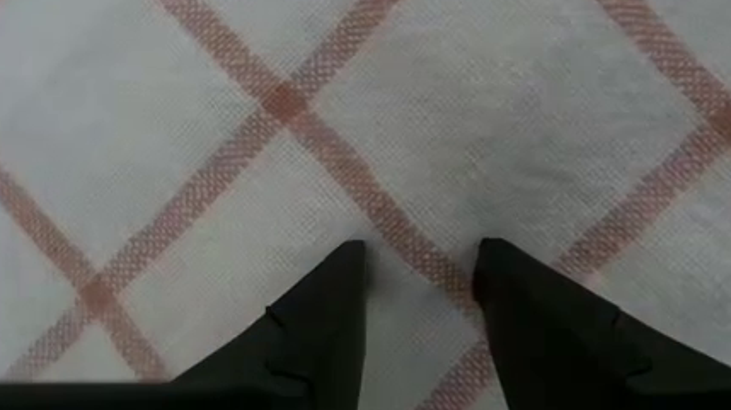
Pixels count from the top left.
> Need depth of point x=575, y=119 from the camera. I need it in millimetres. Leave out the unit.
103
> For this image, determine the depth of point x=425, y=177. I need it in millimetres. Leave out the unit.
107
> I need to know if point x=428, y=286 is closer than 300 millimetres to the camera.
yep
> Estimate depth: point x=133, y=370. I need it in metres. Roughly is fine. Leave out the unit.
0.12
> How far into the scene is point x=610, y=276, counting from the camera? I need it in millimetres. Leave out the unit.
104
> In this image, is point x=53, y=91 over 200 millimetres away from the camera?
nope
